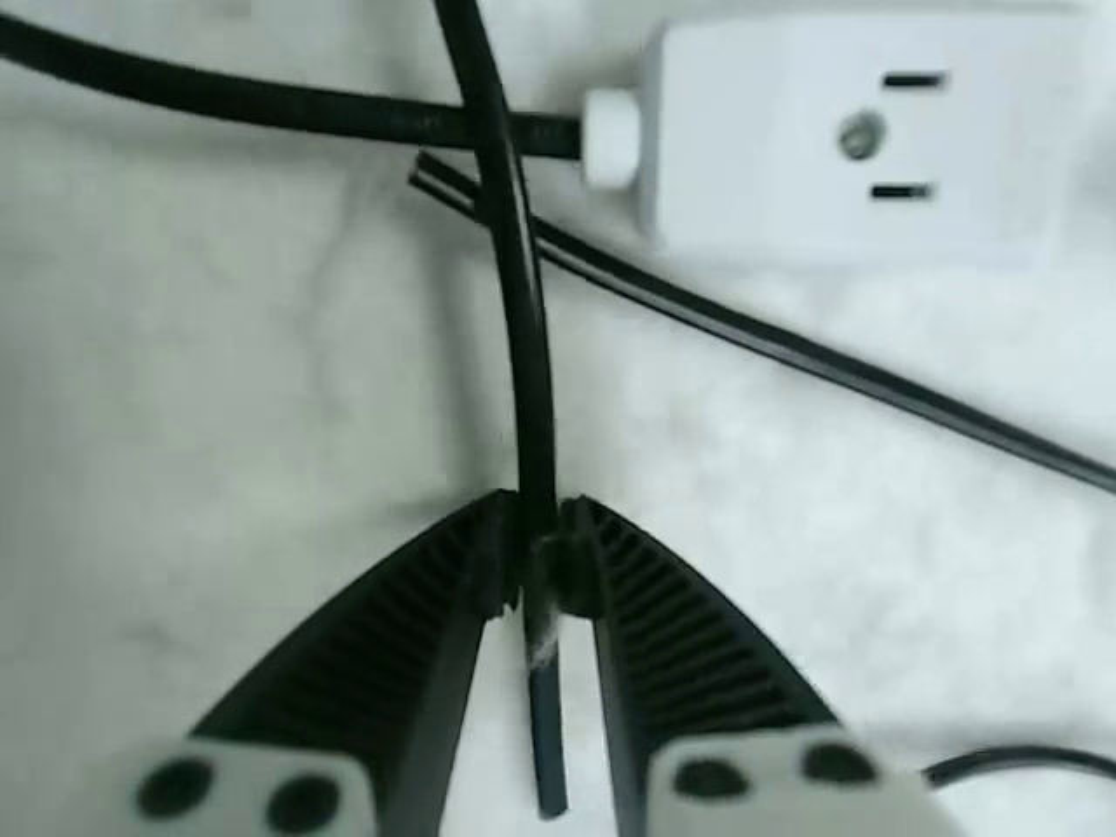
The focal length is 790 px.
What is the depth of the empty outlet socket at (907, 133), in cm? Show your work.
Real span: about 5.3 cm
Edges: (600, 136), (1080, 132)
Span in pixels = sqrt((1080 - 600)^2 + (136 - 132)^2) = 480 px
Distance = focal length * real span / span in pixels = 790 * 5.3 / 480 = 8.7 cm
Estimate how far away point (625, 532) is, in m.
0.12
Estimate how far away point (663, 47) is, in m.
0.09
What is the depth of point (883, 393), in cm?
11.4
